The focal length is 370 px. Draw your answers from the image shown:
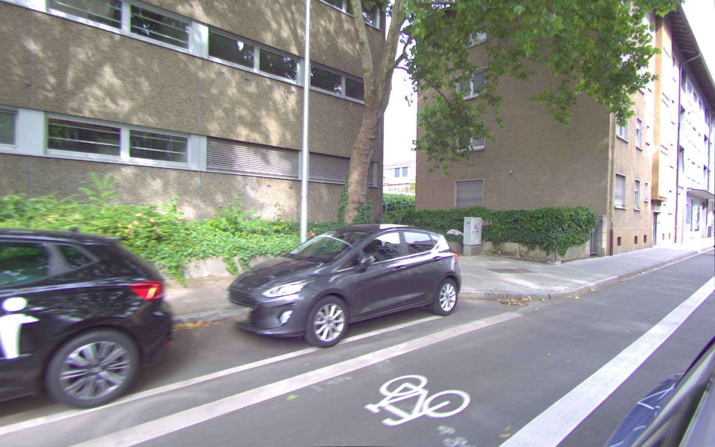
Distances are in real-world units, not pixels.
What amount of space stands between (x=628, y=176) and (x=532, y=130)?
15.4ft

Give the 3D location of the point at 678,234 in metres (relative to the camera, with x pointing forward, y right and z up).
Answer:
(25.09, 22.13, -1.01)

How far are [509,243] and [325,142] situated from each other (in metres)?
8.44

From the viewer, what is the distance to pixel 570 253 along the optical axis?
490 inches

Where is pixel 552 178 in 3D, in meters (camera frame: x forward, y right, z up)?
(16.92, 9.16, 1.79)

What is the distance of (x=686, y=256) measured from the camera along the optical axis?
53.7ft

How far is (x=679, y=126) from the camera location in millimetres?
24372

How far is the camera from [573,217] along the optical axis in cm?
1270

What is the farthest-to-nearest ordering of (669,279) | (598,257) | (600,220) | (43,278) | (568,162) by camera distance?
(568,162), (600,220), (598,257), (669,279), (43,278)

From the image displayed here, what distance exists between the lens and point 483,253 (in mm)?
13531

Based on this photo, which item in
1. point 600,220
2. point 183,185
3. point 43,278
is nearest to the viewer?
point 43,278

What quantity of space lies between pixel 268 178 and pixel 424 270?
10016 mm

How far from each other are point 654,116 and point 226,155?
71.8 feet

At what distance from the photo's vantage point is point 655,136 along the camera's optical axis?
66.0 feet

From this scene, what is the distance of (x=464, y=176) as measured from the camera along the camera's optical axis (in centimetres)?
2045

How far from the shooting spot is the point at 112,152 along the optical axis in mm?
12869

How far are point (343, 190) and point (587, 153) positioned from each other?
36.5 ft

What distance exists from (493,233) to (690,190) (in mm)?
25576

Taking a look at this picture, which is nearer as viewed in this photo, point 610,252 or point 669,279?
point 669,279

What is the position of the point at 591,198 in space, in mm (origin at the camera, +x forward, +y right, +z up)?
(15747, 10149, 853)

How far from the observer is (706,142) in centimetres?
3351

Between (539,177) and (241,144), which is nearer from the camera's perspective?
(241,144)

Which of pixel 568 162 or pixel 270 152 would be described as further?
pixel 568 162
